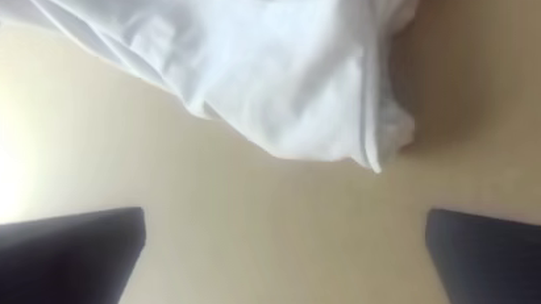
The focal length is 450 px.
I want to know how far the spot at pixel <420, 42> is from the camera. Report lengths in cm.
It's roughly 33.5 cm from the lens.
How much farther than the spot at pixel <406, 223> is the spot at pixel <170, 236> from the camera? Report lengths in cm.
The gap is 9.5 cm.
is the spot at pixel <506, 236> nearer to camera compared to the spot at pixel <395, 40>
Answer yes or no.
Yes
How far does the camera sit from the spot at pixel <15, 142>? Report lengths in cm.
That's 57.6 cm.
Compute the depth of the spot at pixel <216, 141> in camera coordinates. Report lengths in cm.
Roughly 40.7 cm.
